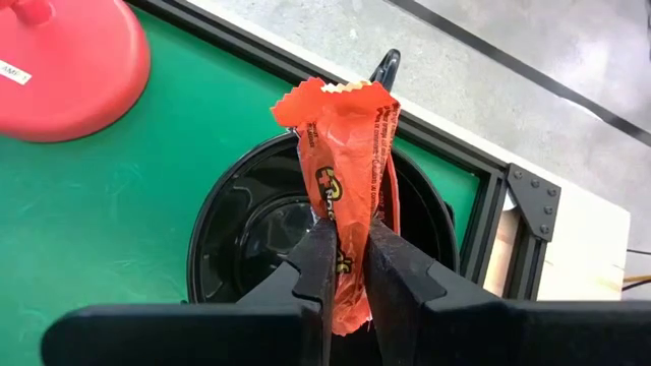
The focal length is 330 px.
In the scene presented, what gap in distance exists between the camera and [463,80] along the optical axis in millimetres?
1416

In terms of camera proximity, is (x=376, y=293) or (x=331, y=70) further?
(x=331, y=70)

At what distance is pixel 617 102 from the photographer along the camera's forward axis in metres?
1.58

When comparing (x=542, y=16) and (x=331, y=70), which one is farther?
(x=542, y=16)

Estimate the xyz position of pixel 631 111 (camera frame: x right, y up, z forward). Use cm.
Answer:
(148.1, 34.3, 157.8)

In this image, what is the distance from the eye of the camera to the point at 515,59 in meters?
1.51

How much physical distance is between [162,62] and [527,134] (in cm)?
151.3

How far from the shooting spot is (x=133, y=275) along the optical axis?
25.5cm

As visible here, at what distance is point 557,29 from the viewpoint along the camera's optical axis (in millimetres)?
1622

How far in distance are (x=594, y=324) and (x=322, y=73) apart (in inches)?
11.97

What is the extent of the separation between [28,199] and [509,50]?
70.16 inches

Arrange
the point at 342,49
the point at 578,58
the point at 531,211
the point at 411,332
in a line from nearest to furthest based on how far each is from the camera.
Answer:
1. the point at 411,332
2. the point at 531,211
3. the point at 342,49
4. the point at 578,58

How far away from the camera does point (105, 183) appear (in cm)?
26.7

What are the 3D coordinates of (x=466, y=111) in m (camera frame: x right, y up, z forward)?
(0.595, 0.297, 1.375)

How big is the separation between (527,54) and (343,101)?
1.83 meters

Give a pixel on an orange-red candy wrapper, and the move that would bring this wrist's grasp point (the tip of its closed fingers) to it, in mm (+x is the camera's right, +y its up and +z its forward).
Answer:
(346, 183), offset (-5, 18, -22)

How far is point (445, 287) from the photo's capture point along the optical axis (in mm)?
63

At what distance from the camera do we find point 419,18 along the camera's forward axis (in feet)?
4.79
